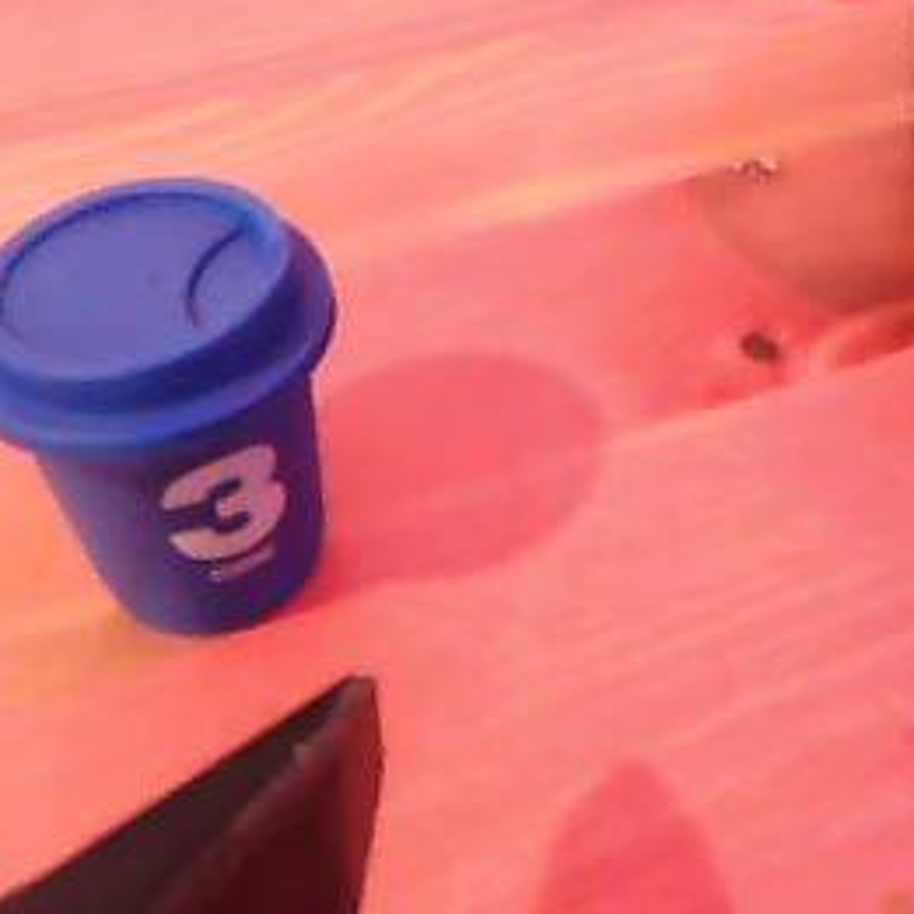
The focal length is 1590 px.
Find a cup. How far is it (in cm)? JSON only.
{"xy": [138, 337], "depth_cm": 14.7}
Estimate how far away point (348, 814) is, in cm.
12.3
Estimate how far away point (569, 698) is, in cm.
16.7
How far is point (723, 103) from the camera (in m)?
0.250
